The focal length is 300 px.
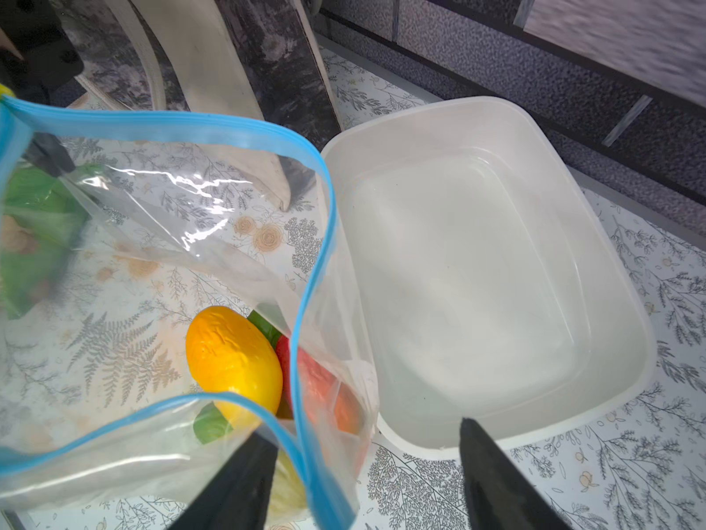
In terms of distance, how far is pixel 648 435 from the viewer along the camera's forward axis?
0.301 metres

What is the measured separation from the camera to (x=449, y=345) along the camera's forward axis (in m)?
0.346

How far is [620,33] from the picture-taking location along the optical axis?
1.062 ft

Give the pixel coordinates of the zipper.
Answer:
[302,413]

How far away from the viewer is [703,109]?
0.320 meters

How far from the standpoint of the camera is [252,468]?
0.076 meters

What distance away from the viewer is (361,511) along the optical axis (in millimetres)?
299

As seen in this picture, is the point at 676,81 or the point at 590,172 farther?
the point at 590,172

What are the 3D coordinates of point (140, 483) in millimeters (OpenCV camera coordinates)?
(-229, 220, 326)

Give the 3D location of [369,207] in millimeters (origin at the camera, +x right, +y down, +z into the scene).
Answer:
(25, -76, 422)

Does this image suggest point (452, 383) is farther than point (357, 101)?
No

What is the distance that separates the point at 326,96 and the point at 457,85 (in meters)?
0.237

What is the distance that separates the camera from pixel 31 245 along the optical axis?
1.265ft

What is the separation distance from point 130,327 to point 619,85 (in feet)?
2.223

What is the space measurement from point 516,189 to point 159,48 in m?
0.442

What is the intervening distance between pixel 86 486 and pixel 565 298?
0.572 metres

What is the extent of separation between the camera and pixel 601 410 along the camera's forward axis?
0.247 metres
